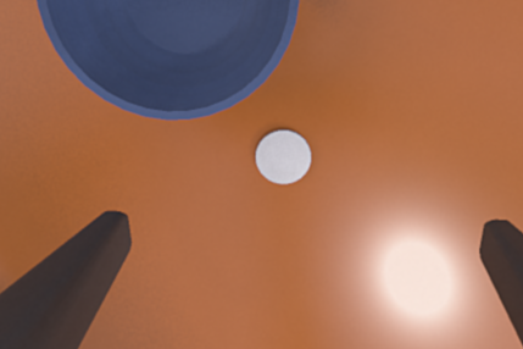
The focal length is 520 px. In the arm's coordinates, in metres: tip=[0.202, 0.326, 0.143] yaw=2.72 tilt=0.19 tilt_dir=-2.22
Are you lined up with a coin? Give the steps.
Coin: at (283, 156)
Spot straight below the gripper: (296, 141)
Error right in the image ≈ -0.006 m
Error up in the image ≈ -0.007 m
Image right, in the arm's axes = (cos(yaw), sin(yaw)) = (cos(2.72), sin(2.72)) = (-0.912, 0.409)
Image up, in the arm's axes = (-sin(yaw), cos(yaw)) = (-0.409, -0.912)
Move = error right · image right + error up · image up = -0.006 · (-0.912, 0.409) + (-0.007) · (-0.409, -0.912) = (0.008, 0.004) m
Goal = tip + move = (0.202, 0.326) + (0.008, 0.004) = (0.210, 0.330) m
Length of the move = √(0.008² + 0.004²) = 0.009 m
Lined up (within 0.02 m)? 0.009 < 0.02, so yes
